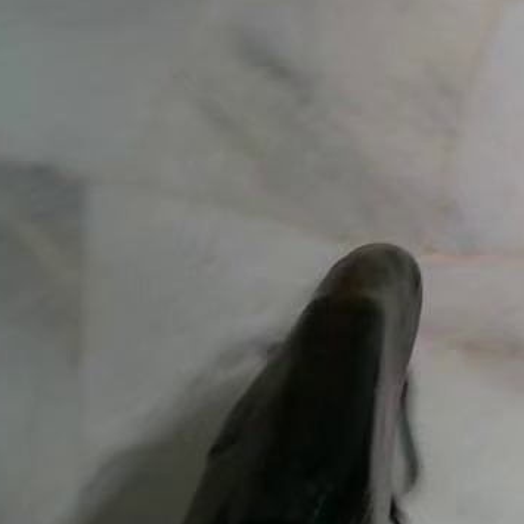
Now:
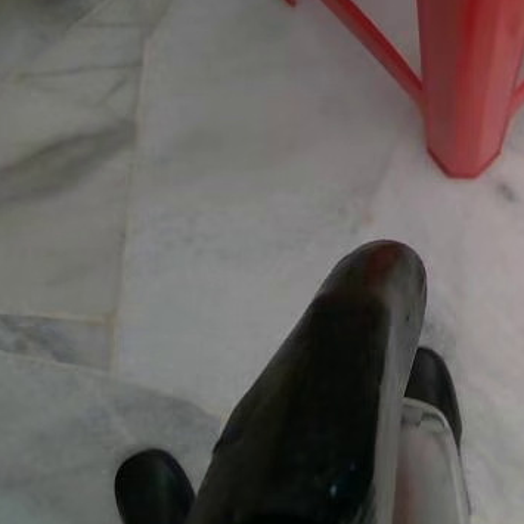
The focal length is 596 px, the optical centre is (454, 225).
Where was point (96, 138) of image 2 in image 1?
out of view
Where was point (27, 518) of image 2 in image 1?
out of view
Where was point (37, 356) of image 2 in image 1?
out of view
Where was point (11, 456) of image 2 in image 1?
out of view
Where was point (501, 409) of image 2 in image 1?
[368, 136]
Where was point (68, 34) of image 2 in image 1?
out of view
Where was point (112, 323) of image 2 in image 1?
out of view
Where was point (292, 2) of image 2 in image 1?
out of view
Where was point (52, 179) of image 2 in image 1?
out of view
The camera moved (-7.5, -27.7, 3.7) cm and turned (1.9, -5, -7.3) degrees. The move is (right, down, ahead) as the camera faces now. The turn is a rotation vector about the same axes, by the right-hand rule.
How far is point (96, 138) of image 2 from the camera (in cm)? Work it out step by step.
Same point in image 1: out of view, so can't triangulate
Estimated depth ~ 67.2 cm
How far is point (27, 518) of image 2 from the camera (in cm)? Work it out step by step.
Same point in image 1: out of view, so can't triangulate
Estimated depth ~ 61.0 cm
